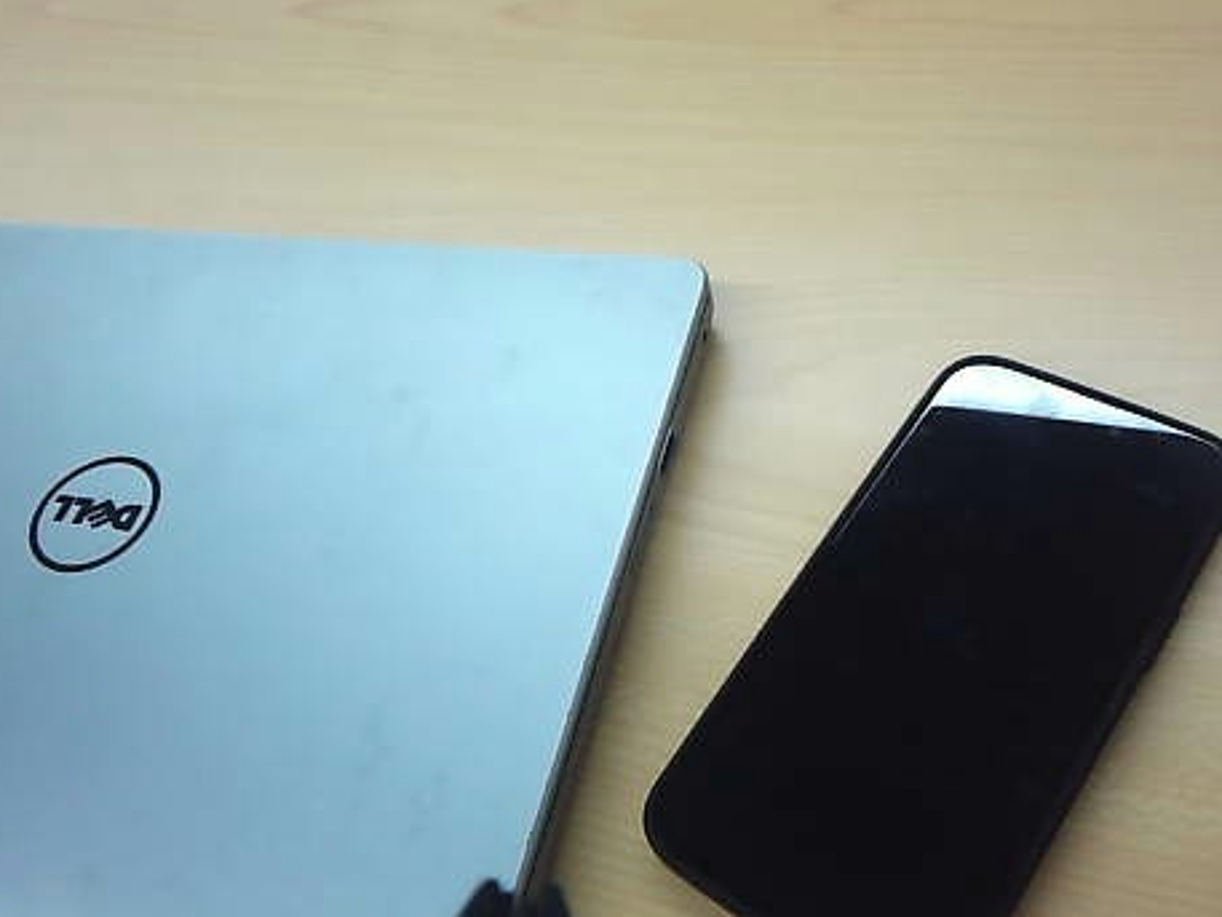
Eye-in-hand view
To correct an aim that landed on the laptop when the phone was the target, which way in the image should it move, left or right?
A: right
B: left
-> A
Which side of the phone, right or left from the camera's view, can a gripper come in from sideways with no risk of bumping the round Dell logo?
A: left
B: right
-> B
A slot cut to match the width of the round Dell logo is used for the phone. Is the slot too narrow or too wide for it?
A: too narrow
B: too wide
-> A
If a lid made to fit the phone were put over the round Dell logo, would it be too small?
A: yes
B: no
-> B
